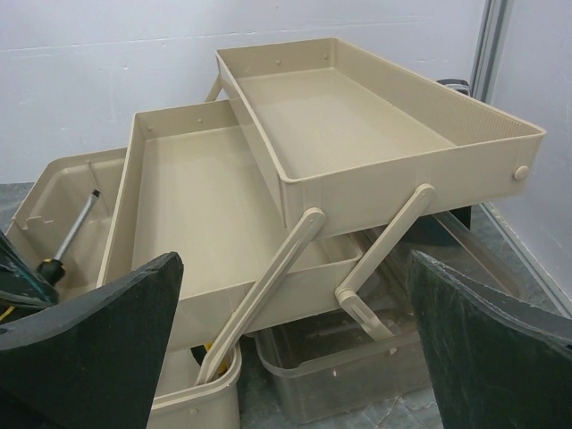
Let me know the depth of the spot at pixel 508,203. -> It's 587 millimetres away.
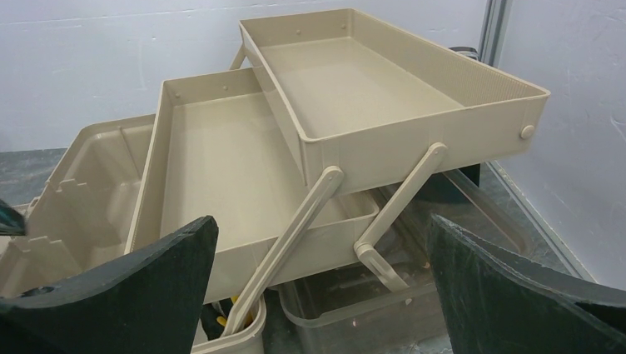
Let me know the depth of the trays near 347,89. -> It's 375 millimetres away.
